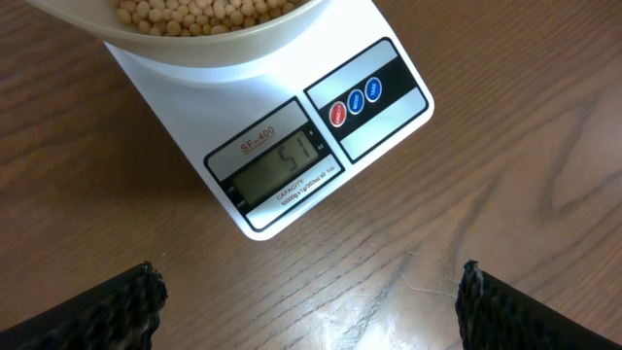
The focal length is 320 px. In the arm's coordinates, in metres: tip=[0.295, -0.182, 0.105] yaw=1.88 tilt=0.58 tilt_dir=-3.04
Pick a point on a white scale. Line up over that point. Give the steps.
White scale: pixel (282, 122)
Where the gripper would land: (287, 246)
Error right in the picture ~ -0.006 m
Error up in the picture ~ 0.076 m
Picture right, in the arm's axes = (cos(yaw), sin(yaw)) = (cos(1.88), sin(1.88)) = (-0.304, 0.953)
Picture up, in the arm's axes = (-sin(yaw), cos(yaw)) = (-0.953, -0.304)
Move = error right * picture right + error up * picture up = -0.006 * (-0.304, 0.953) + 0.076 * (-0.953, -0.304) = (-0.071, -0.029) m
New position = tip + move = (0.295, -0.182) + (-0.071, -0.029) = (0.224, -0.211) m
Distance to move = sqrt((-0.071)**2 + (-0.029)**2) = 0.077 m
Lined up already (within 0.02 m)? 0.077 >= 0.02, so no
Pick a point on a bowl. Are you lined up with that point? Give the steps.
Bowl: pixel (229, 49)
Where the gripper would land: (287, 246)
Error right in the picture ~ -0.030 m
Error up in the picture ~ 0.083 m
Picture right, in the arm's axes = (cos(yaw), sin(yaw)) = (cos(1.88), sin(1.88)) = (-0.304, 0.953)
Picture up, in the arm's axes = (-sin(yaw), cos(yaw)) = (-0.953, -0.304)
Move = error right * picture right + error up * picture up = -0.030 * (-0.304, 0.953) + 0.083 * (-0.953, -0.304) = (-0.070, -0.054) m
New position = tip + move = (0.295, -0.182) + (-0.070, -0.054) = (0.225, -0.236) m
Distance to move = sqrt((-0.070)**2 + (-0.054)**2) = 0.088 m
Lined up (within 0.02 m)? 0.088 >= 0.02, so no
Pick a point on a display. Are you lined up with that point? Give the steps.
Display: pixel (282, 164)
Where the gripper would land: (287, 246)
Error right in the picture ~ -0.006 m
Error up in the picture ~ 0.050 m
Picture right, in the arm's axes = (cos(yaw), sin(yaw)) = (cos(1.88), sin(1.88)) = (-0.304, 0.953)
Picture up, in the arm's axes = (-sin(yaw), cos(yaw)) = (-0.953, -0.304)
Move = error right * picture right + error up * picture up = -0.006 * (-0.304, 0.953) + 0.050 * (-0.953, -0.304) = (-0.046, -0.021) m
New position = tip + move = (0.295, -0.182) + (-0.046, -0.021) = (0.249, -0.203) m
Distance to move = sqrt((-0.046)**2 + (-0.021)**2) = 0.051 m
Lined up (within 0.02 m)? 0.051 >= 0.02, so no
